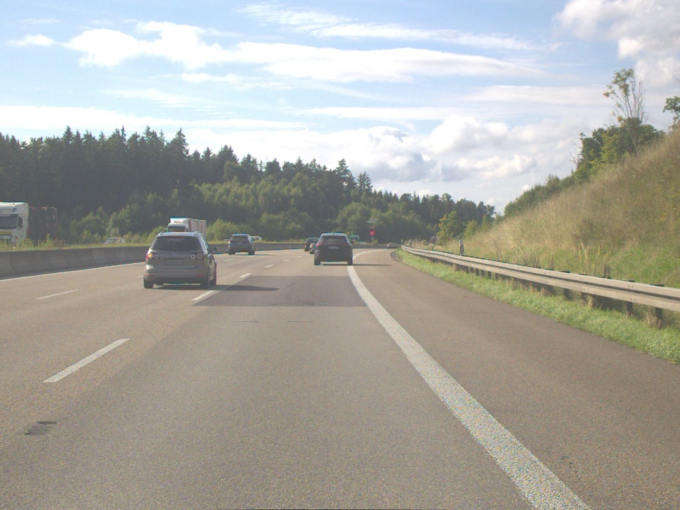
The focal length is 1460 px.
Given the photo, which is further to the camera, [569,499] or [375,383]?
[375,383]

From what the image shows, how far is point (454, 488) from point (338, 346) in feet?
35.3

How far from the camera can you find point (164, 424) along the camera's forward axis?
11630 millimetres

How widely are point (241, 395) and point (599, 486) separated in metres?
5.36

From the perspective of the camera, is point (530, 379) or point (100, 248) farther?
point (100, 248)

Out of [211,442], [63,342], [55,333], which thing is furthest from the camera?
[55,333]

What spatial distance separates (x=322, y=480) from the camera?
9.15 m

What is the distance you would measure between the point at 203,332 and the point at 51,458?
12101mm

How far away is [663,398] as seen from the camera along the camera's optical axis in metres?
13.8

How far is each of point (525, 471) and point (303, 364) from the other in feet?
25.2

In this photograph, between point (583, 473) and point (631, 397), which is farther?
point (631, 397)

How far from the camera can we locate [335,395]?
13.7 meters

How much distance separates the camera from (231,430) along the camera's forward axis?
11.3m

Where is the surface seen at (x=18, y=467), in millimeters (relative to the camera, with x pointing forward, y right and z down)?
(9397, -2083, 1369)

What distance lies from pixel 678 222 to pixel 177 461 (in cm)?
2914

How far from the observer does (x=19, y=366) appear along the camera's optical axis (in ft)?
54.5

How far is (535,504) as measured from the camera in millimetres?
8315

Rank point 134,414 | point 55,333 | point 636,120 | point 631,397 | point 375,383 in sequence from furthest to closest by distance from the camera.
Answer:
1. point 636,120
2. point 55,333
3. point 375,383
4. point 631,397
5. point 134,414

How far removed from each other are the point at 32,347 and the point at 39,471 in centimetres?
1004

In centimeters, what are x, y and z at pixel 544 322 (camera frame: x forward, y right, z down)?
(2519, 353, 116)

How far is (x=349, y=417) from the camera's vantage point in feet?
40.0

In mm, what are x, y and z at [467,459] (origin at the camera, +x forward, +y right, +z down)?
(9923, 867, 1381)

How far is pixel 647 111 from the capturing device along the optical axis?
62389 mm
